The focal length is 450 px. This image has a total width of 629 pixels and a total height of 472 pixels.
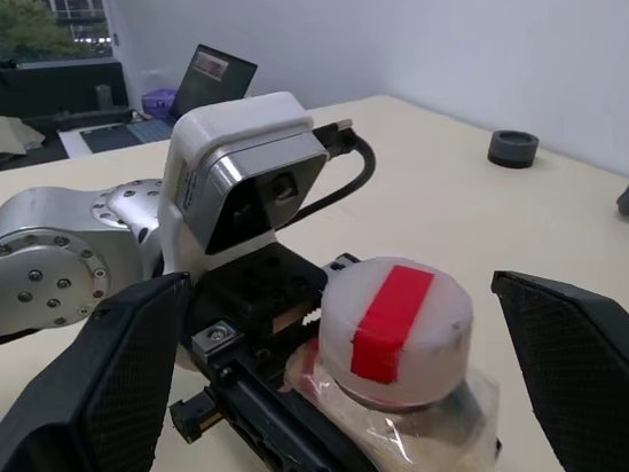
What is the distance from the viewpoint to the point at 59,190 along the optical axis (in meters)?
0.210

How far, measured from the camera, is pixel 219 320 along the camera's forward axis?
15.1cm

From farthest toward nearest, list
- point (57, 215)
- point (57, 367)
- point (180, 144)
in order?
point (57, 215) > point (180, 144) > point (57, 367)

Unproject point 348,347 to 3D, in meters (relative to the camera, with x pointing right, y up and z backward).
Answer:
(0.008, -0.027, -0.109)

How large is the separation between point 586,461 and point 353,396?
0.052 metres

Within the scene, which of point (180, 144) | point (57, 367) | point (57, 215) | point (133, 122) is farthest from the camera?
point (133, 122)

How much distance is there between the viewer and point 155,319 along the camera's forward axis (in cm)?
8.1

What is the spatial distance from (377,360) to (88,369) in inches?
2.49

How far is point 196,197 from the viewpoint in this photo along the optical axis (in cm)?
13.3

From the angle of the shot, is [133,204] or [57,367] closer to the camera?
[57,367]

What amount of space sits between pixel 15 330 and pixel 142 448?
6.67 inches

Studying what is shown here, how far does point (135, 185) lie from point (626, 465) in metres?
0.216

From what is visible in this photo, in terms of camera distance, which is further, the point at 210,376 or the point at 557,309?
the point at 210,376

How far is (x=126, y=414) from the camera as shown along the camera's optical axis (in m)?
0.067

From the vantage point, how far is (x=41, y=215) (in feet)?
0.626

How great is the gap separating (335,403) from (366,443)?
0.012 m

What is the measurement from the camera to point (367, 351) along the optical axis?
0.104 metres

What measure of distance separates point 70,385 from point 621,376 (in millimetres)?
77

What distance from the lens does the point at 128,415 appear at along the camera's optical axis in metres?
0.067

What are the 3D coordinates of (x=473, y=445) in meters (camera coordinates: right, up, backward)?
(0.040, -0.053, -0.113)

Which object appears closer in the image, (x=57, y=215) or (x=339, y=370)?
(x=339, y=370)

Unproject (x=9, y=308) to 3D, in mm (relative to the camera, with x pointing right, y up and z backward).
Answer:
(-136, -33, -194)

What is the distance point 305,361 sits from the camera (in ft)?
0.445
